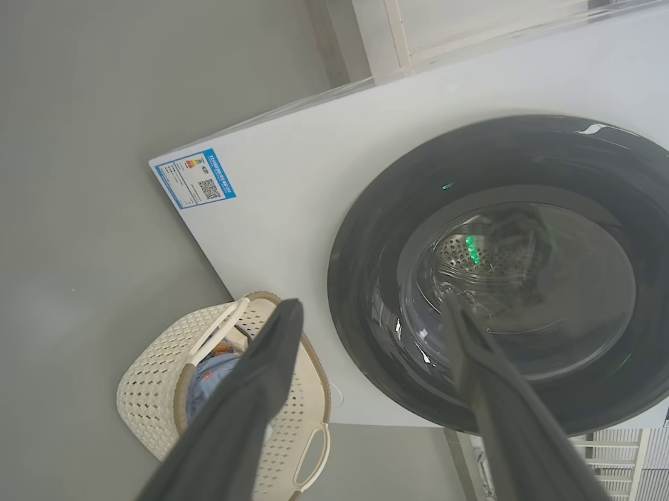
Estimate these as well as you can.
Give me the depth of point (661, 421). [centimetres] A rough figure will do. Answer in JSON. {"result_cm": 46}
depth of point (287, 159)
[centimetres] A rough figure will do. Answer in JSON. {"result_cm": 42}
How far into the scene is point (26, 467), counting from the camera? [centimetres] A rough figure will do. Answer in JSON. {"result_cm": 38}
